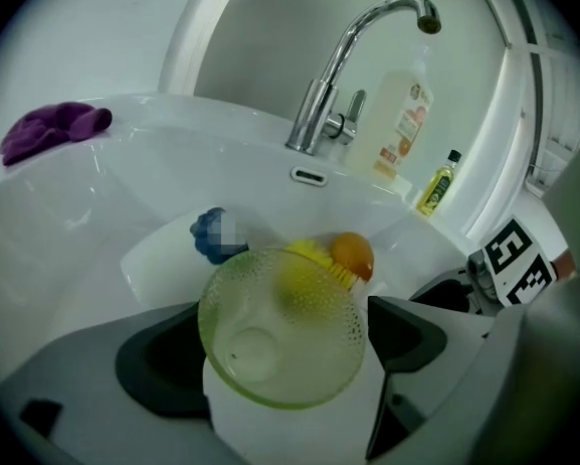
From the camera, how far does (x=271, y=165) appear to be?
165 mm

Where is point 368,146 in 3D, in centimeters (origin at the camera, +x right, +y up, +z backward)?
(12.7, 13.9, -20.9)

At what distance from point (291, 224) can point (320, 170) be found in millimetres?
82

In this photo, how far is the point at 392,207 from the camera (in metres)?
0.261

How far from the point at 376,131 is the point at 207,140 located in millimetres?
242

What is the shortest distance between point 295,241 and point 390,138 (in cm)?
22.3

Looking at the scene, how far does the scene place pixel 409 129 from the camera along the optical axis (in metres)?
0.184

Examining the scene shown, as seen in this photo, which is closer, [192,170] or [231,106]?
[192,170]

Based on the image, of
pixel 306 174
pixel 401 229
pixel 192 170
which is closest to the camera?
pixel 192 170

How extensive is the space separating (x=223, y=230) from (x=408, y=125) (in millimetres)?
311

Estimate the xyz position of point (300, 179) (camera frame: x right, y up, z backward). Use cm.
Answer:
(1.3, 6.6, -18.2)

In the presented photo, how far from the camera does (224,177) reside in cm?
15.2

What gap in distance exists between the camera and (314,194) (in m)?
0.198

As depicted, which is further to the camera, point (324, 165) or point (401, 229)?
point (401, 229)

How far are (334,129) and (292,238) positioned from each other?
6.93 inches

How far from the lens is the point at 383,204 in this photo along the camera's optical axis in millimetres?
249

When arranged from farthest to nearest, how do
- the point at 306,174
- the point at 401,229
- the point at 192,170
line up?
the point at 401,229 > the point at 306,174 > the point at 192,170

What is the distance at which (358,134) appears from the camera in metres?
0.213

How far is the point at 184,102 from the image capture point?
15.6cm

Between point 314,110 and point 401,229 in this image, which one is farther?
point 401,229

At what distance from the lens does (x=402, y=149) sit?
20.6cm

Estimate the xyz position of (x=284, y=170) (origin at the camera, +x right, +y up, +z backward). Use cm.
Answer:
(-0.6, 7.4, -17.2)

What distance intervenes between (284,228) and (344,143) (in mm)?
176
